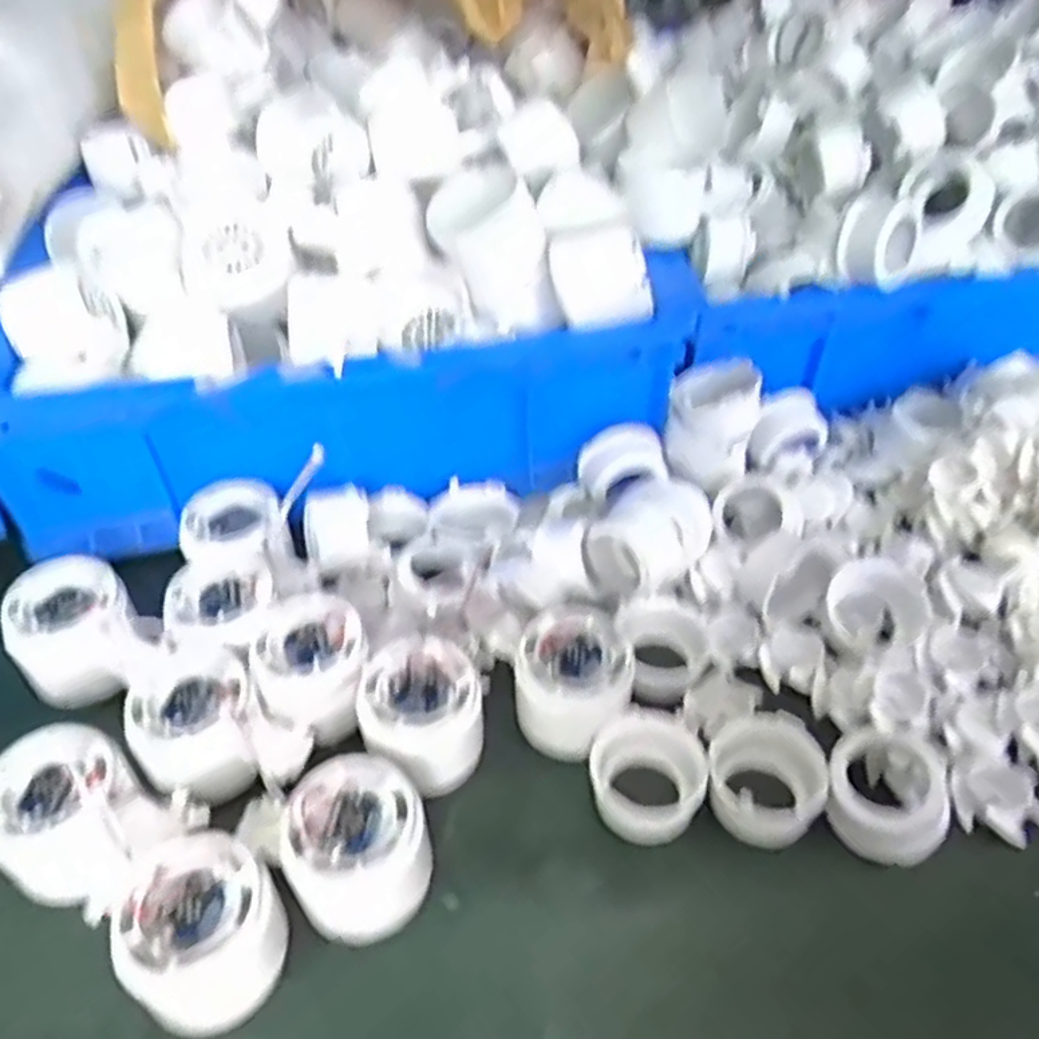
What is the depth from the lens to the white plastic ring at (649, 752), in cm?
40.6
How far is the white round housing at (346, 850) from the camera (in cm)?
36.2
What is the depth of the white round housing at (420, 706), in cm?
41.6
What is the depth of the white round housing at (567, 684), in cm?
42.8
